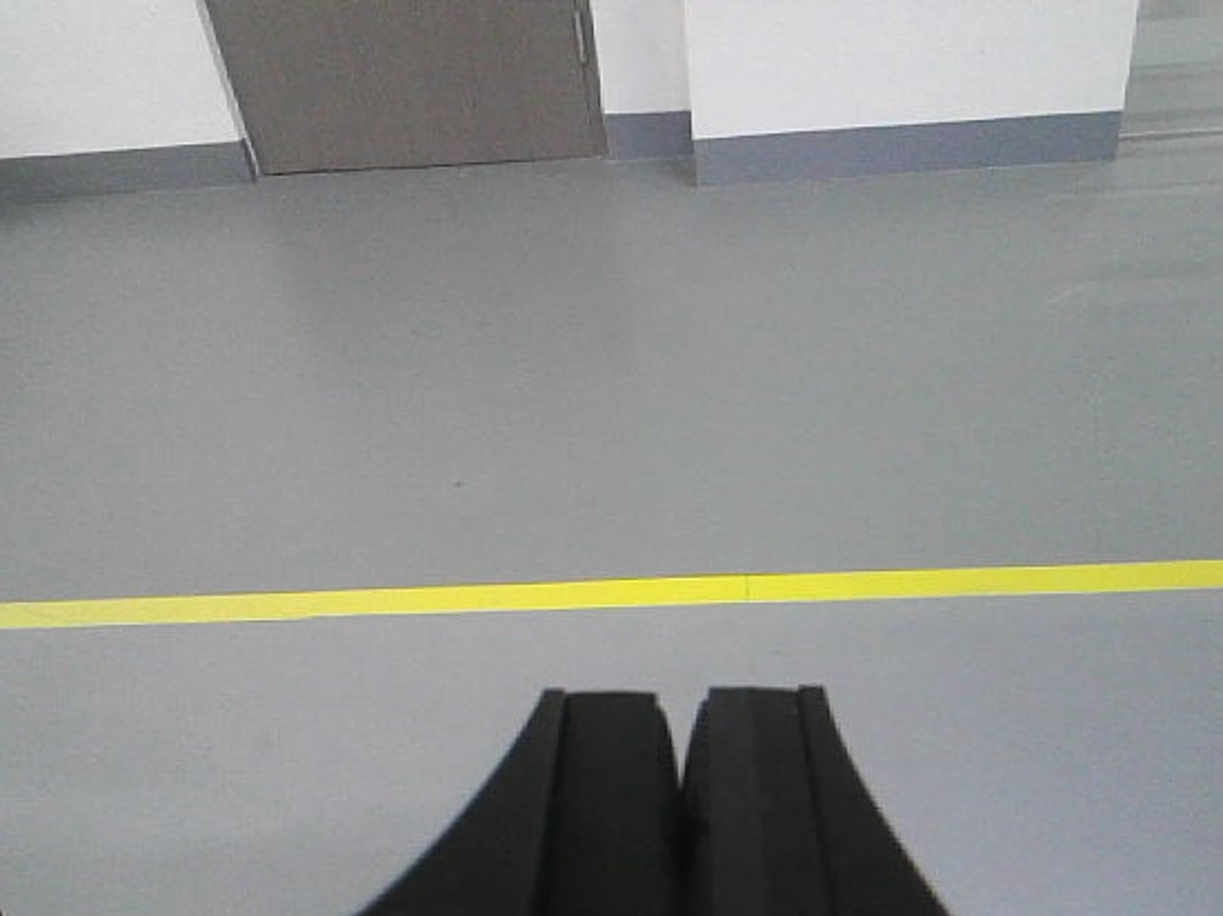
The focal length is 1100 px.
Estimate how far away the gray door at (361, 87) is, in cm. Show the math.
Real size: about 92.2 cm
Opposite edges: (232, 87), (599, 87)
Size in pixels = 599 - 232 = 367 px
Distance from the camera = focal length * real size / size in pixels = 1100 * 92.2 / 367 = 276.3 cm
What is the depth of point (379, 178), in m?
2.851
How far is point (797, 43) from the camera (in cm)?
242.7
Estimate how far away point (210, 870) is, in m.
1.172
